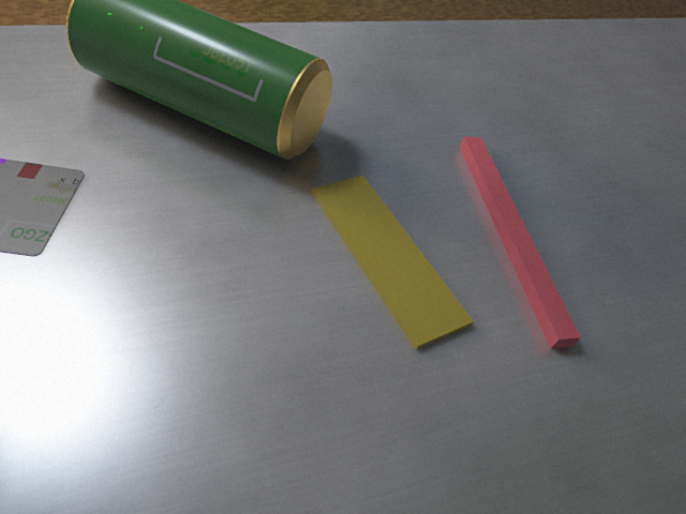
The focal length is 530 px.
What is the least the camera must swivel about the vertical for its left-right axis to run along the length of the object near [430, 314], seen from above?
roughly 62°

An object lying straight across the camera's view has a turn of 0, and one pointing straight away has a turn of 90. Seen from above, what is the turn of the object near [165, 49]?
roughly 26°

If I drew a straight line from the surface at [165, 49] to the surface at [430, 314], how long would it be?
roughly 17.8 centimeters

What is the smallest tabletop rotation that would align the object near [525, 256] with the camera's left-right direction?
roughly 81°

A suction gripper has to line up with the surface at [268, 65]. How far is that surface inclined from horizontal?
roughly 24°

